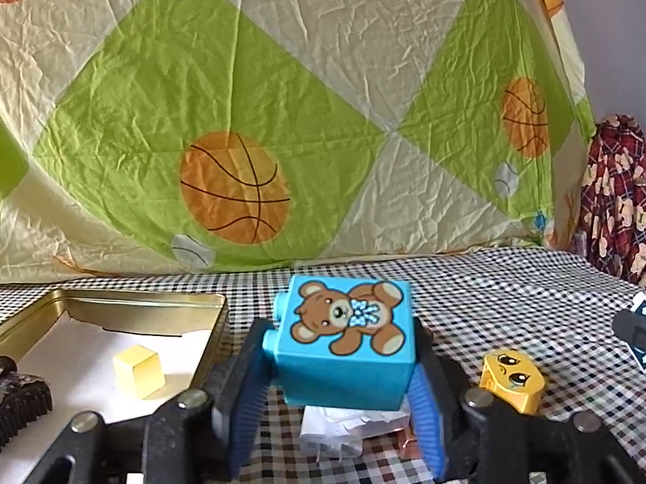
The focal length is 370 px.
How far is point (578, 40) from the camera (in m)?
0.66
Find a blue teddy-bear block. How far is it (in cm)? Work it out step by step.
Location: (340, 346)
Opposite edges: (264, 337), (415, 347)
Span in pixels = √((415 - 264)² + (347 - 337)²) = 151 px
True span ≈ 4.3 cm
Distance = focal length × true span / span in pixels = 370 × 4.3 / 151 = 10.5 cm
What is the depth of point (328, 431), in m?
0.18
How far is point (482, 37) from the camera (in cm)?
57.8
